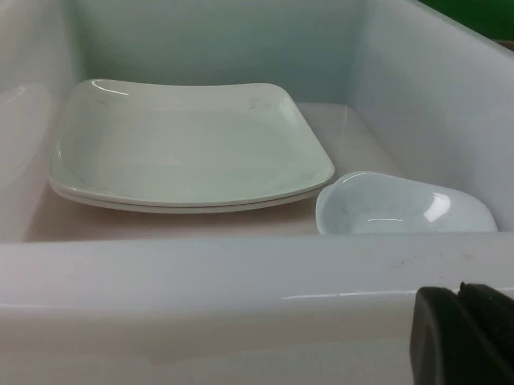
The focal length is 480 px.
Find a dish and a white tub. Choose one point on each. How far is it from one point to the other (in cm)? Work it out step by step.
Dish: at (372, 202), depth ≈ 38.2 cm
White tub: at (239, 303), depth ≈ 13.4 cm
Gap in the image plane ≈ 9.1 cm
Depth gap = 38.2 − 13.4 = 24.8 cm
Total distance = √(gap in the image plane² + depth gap²) = √(9.1² + 24.8²) = 26.4 cm
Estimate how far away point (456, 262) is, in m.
0.149
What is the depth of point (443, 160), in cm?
42.7
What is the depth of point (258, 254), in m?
0.146
